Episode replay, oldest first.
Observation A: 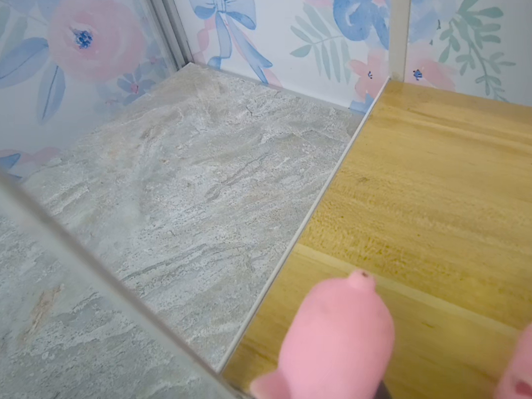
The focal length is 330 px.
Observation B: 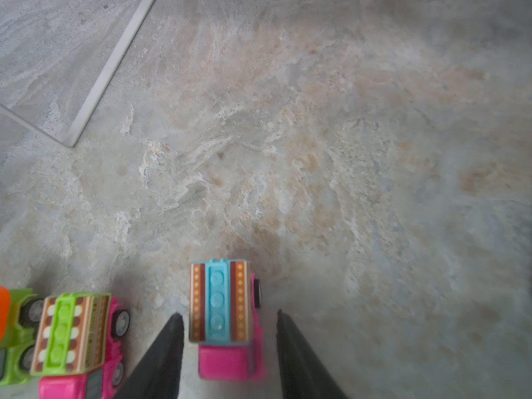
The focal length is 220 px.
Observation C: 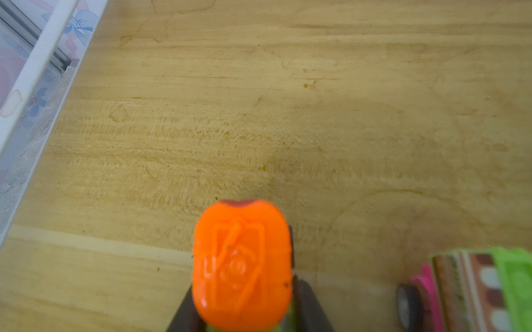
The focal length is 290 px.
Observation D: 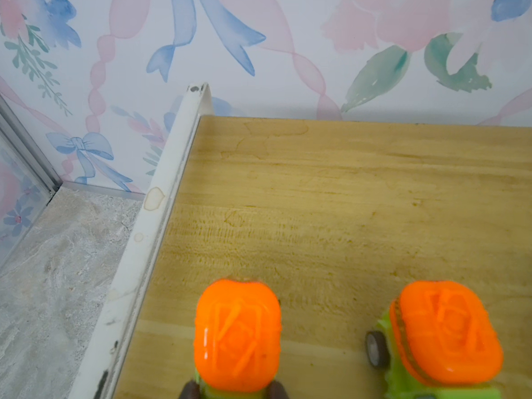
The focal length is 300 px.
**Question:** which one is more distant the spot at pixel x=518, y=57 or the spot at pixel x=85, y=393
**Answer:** spot at pixel x=518, y=57

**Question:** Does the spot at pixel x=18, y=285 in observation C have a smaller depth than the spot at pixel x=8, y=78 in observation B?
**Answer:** Yep.

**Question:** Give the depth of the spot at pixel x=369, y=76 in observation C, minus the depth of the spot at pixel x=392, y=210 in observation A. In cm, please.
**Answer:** -2.1

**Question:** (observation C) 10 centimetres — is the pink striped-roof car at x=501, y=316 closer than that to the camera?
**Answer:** Yep.

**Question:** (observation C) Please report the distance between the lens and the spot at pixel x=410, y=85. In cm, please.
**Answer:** 12.8

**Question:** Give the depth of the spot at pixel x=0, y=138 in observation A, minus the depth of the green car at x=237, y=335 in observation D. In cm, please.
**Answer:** 45.2

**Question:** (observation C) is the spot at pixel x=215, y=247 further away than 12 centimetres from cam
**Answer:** Nope.

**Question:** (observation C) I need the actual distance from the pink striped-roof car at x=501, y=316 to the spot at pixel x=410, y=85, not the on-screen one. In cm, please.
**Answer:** 8.7

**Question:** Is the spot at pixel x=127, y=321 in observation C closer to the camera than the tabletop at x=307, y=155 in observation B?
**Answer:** Yep.

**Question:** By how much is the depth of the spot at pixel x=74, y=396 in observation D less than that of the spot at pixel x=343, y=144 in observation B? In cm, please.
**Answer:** 5.4

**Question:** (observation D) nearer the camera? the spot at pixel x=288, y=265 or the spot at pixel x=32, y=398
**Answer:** spot at pixel x=288, y=265

